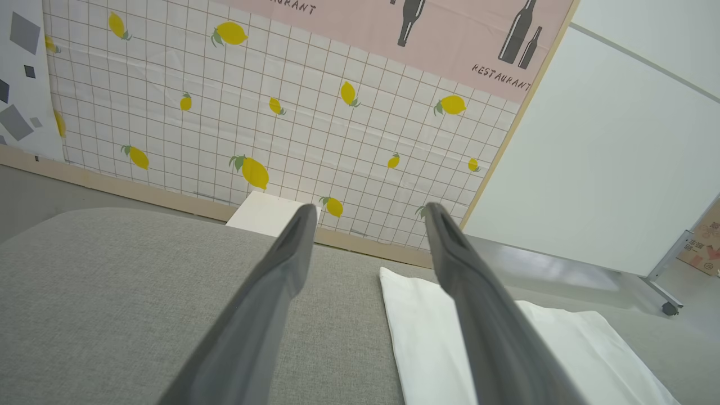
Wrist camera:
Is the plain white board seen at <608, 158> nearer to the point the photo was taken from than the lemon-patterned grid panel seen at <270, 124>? no
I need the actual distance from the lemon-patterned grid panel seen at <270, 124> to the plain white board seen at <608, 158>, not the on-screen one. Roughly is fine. 1.16m
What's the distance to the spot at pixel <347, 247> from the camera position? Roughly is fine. 0.90m
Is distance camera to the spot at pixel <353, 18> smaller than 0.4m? no
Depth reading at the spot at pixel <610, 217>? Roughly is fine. 1.08m
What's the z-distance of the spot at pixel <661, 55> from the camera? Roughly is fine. 0.82m
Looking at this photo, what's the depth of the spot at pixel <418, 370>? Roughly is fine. 0.23m
